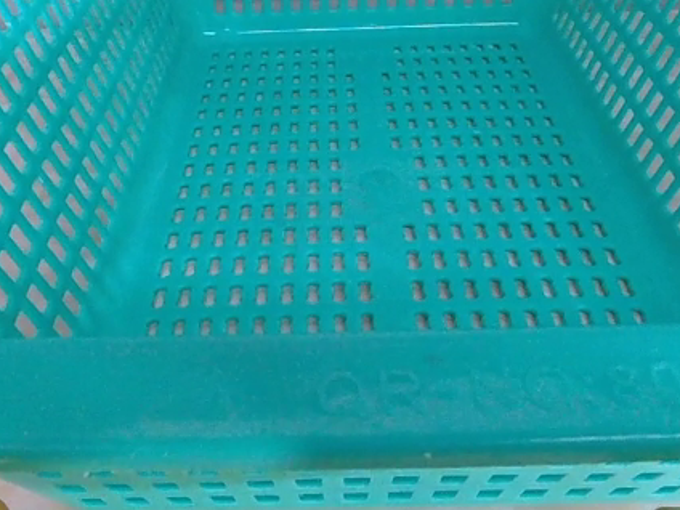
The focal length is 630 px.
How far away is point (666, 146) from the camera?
236 millimetres

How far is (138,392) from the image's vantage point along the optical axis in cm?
7.4

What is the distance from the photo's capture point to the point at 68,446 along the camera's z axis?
7.0 cm

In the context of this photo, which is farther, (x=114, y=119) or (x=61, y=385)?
(x=114, y=119)

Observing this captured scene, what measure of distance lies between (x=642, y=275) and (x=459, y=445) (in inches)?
6.93

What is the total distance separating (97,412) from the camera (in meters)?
0.072

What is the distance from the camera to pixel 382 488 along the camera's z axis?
13.3cm

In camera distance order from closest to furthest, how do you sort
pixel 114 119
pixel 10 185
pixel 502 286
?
1. pixel 10 185
2. pixel 502 286
3. pixel 114 119

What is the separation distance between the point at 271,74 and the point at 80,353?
275mm

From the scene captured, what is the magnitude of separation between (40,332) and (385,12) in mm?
265

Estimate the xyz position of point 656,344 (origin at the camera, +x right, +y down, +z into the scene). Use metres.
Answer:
(0.038, 0.011, 0.075)

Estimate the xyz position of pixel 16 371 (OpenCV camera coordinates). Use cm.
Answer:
(-4.0, 1.4, 7.6)

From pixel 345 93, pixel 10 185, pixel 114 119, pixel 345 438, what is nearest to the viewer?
pixel 345 438

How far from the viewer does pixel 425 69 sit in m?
0.331

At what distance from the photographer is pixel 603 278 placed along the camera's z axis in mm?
221

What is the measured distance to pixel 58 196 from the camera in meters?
0.200

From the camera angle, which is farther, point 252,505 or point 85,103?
point 85,103

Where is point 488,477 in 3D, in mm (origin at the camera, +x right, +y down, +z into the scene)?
(30, 46, 127)

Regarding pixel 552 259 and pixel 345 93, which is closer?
pixel 552 259

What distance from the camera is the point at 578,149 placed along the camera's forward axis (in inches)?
10.83

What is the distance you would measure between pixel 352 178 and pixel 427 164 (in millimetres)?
33

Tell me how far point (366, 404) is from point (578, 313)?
158 mm

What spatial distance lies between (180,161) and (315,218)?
71mm
